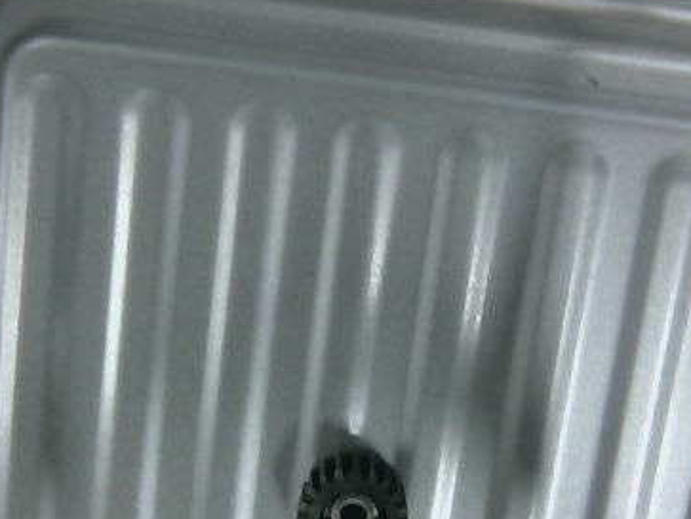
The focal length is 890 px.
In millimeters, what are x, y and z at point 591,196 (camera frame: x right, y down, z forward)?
(47, -12, 171)

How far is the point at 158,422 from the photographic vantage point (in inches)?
6.96

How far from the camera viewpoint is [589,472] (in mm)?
176

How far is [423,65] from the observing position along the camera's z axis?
0.169 metres

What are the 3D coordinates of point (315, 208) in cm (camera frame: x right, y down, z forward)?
(-0.6, -1.0, 17.2)

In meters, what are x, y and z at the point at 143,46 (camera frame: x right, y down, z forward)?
(-0.038, -0.040, 0.170)

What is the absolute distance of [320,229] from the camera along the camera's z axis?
173 millimetres

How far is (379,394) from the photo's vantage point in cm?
17.6

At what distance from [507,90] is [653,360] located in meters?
0.060

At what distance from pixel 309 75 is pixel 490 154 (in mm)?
37

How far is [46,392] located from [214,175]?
0.055 meters

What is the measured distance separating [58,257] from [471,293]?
0.081m

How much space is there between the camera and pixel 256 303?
0.572 feet

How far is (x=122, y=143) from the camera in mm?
172

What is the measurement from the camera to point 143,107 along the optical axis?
0.560ft

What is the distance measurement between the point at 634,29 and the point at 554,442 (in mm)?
80

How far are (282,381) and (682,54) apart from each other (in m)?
0.098

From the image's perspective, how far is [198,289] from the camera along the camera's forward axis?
174 mm
